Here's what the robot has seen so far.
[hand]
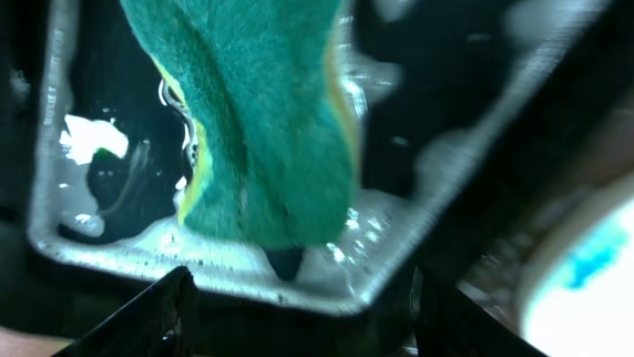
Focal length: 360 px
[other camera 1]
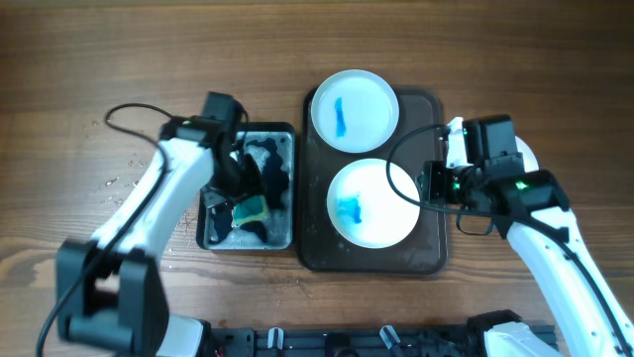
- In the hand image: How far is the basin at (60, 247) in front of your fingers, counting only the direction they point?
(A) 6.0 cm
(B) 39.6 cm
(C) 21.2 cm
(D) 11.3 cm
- A
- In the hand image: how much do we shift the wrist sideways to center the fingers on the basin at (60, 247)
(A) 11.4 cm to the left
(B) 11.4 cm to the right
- A
